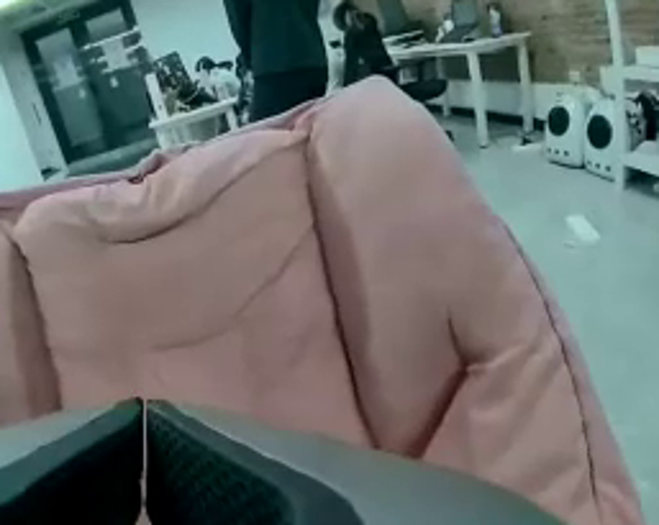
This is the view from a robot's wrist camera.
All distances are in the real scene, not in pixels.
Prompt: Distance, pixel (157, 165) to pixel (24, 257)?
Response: roughly 21 centimetres

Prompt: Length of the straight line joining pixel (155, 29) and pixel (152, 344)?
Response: Roughly 470 centimetres in a straight line.

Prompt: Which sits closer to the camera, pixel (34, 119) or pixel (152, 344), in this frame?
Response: pixel (152, 344)

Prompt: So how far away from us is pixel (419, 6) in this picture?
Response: 389 centimetres or so.

